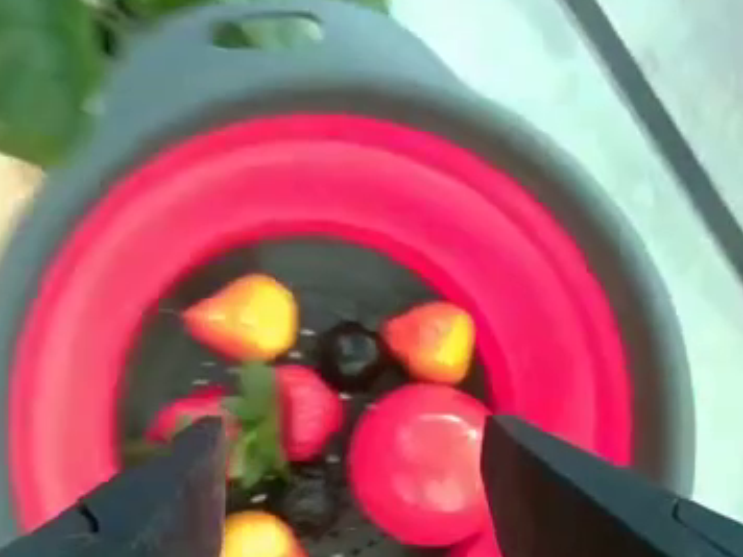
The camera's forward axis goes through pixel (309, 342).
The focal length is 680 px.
- Determine where the dark cherry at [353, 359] lies with respect to the gripper's fingertips, reporting x, y, z in cm with camera axes x right, y forward, z up.
= (0.7, 13.2, 1.1)
